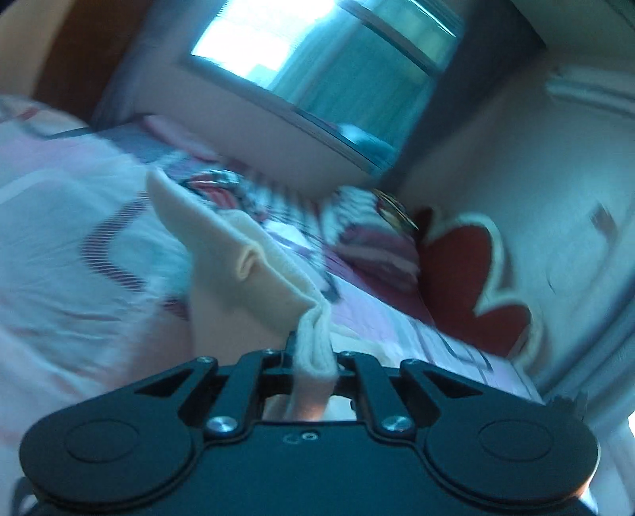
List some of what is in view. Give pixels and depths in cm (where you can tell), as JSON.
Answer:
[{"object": "sweater", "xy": [254, 273]}, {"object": "red headboard", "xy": [468, 270], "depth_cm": 139.1}]

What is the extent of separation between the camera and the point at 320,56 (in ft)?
5.159

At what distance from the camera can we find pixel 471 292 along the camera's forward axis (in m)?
1.318

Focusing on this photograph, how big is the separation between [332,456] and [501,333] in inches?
52.26

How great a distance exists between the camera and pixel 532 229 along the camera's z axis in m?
1.200

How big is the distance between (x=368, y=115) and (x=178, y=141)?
4.345 feet

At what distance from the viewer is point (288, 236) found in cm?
115.9

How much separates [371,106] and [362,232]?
1094 millimetres

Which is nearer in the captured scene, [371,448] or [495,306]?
[371,448]

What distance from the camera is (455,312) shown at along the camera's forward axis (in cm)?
135.2

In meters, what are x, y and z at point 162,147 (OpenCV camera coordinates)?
(-0.737, -0.609, 1.251)

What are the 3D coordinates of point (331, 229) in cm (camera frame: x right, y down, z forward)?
(10.9, -20.9, 154.3)

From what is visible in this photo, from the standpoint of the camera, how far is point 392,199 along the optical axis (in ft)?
5.642

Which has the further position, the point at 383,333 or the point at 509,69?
the point at 509,69

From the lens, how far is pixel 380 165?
1.973 meters

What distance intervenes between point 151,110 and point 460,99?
2058 mm

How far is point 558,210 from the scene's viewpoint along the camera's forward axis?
3.526 feet

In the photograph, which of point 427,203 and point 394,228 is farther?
point 427,203
